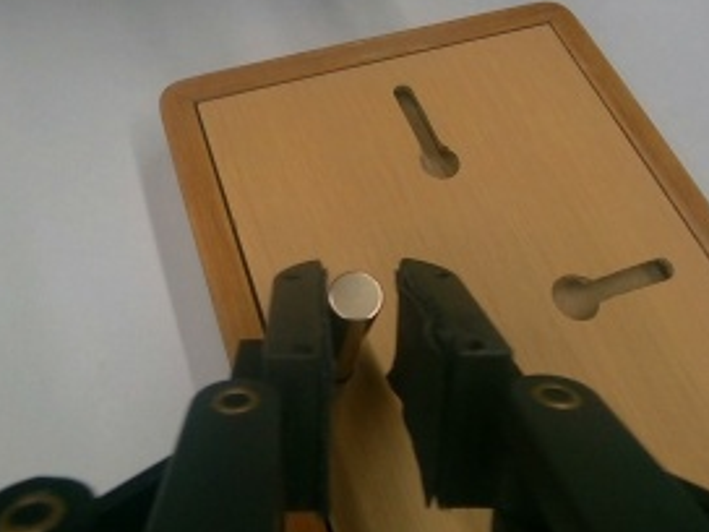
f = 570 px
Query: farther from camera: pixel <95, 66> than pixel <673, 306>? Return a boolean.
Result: true
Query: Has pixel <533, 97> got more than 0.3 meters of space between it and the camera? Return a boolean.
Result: false
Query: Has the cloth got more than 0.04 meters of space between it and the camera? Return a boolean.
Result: cloth not found
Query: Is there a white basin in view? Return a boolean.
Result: false
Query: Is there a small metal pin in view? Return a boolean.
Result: true
